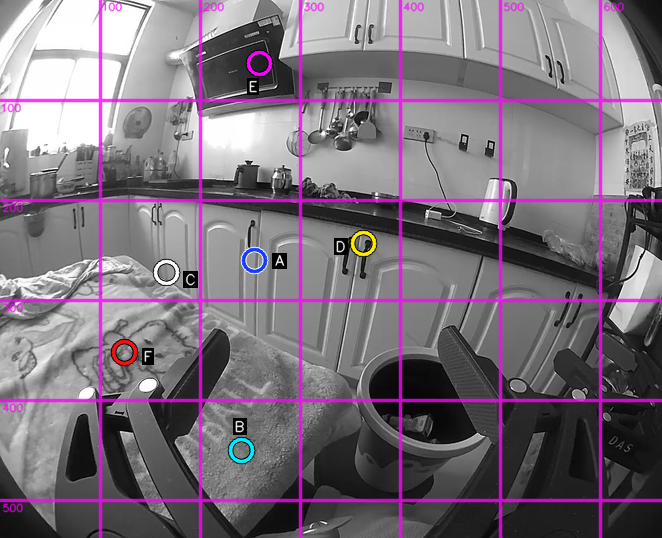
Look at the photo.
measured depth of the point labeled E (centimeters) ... 112.5
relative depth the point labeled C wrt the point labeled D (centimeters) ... 49.2
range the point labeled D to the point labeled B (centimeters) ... 69.0
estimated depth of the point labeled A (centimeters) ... 99.7
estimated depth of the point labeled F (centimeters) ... 28.1
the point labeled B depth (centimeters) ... 20.3
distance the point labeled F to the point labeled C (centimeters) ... 122.3
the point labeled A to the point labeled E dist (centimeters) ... 119.3
